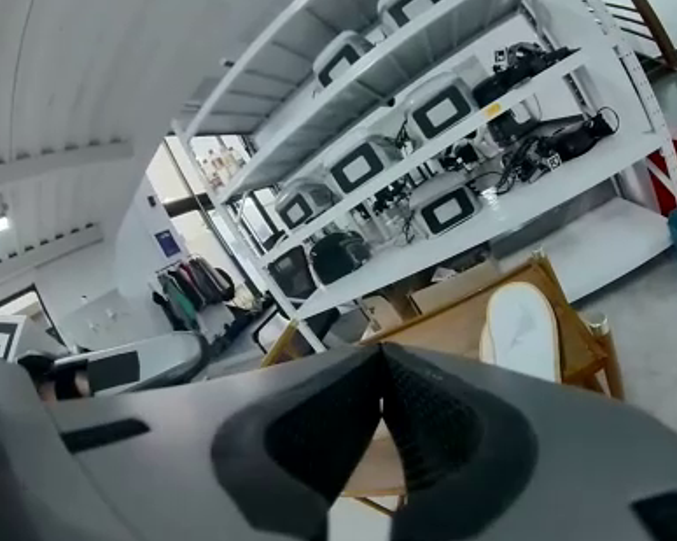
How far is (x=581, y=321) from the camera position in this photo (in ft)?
0.936

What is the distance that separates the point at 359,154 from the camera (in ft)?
3.544

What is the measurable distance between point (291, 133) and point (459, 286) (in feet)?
3.266

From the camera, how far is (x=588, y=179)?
0.675 m

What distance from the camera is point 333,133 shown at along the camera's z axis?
5.018ft

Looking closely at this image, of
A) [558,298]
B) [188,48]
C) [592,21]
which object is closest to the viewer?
[558,298]

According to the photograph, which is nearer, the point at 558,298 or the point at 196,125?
the point at 558,298

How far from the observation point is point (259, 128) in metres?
1.755

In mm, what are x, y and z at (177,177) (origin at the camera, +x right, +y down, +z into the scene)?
(-3423, -1783, 5009)

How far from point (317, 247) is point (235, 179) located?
0.628m

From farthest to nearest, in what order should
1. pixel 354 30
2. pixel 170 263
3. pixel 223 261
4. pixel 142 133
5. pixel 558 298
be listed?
pixel 223 261 > pixel 170 263 > pixel 142 133 > pixel 354 30 > pixel 558 298

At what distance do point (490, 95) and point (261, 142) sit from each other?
5.161 feet

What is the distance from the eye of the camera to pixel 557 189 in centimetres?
77.1

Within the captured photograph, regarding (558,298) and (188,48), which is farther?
(188,48)

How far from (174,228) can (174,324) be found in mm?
1713

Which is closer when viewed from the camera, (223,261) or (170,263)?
(170,263)

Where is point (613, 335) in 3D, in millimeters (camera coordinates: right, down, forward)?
(1074, 327, 738)

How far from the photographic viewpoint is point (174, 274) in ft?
12.621

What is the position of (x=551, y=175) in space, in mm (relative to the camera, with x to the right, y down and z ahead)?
(931, -384, 875)

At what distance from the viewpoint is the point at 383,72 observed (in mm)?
980

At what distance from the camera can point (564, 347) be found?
0.955 feet

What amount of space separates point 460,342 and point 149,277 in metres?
4.527

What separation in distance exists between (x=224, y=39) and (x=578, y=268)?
9.430 feet
